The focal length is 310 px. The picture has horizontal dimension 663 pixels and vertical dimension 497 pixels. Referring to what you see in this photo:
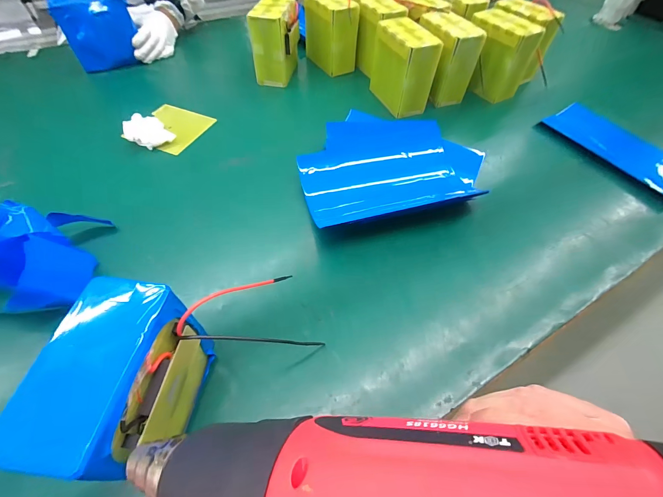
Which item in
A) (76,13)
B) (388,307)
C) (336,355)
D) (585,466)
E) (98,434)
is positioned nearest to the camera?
(585,466)

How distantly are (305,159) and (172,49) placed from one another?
61.0 centimetres

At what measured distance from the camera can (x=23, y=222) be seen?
36.2 cm

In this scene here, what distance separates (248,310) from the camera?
42.1 cm

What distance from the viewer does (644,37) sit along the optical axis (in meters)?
0.972

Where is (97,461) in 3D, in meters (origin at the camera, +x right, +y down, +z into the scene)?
(-0.156, 0.142, 0.207)

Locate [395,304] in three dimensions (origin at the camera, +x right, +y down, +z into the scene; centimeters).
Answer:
(9.1, 8.0, 43.8)

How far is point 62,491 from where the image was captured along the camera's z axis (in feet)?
0.972

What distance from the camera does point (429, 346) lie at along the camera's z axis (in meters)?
0.401

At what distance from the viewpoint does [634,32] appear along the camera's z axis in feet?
3.310

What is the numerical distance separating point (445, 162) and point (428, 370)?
14.92 inches

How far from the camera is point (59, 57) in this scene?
809mm

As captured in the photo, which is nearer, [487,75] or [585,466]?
[585,466]

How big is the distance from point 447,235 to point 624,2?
116.6 centimetres

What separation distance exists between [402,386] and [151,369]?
0.266 meters

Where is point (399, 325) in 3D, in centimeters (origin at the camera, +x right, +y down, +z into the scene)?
(9.1, 10.4, 41.8)

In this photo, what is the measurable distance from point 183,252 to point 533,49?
31.60 inches

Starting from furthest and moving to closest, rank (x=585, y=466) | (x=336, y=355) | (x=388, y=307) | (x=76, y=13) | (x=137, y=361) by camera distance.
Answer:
(x=76, y=13) → (x=388, y=307) → (x=336, y=355) → (x=137, y=361) → (x=585, y=466)

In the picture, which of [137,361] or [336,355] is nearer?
[137,361]

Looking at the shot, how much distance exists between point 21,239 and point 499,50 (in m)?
0.883

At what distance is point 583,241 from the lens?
0.491 meters

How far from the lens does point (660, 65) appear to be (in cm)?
90.6

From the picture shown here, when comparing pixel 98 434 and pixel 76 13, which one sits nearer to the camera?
pixel 98 434
